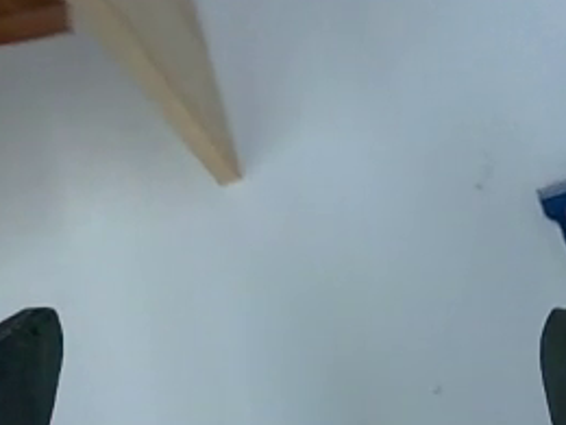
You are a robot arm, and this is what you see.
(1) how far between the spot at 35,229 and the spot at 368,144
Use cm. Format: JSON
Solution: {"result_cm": 22.6}
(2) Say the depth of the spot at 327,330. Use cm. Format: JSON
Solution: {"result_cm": 49.5}
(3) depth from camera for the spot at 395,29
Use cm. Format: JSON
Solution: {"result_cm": 55.5}
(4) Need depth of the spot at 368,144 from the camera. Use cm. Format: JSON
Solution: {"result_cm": 53.0}
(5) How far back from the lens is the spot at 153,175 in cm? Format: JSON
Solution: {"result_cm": 56.0}
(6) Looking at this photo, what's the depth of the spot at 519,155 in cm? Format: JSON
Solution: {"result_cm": 50.3}
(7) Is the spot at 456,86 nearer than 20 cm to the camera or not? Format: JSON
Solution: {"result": false}
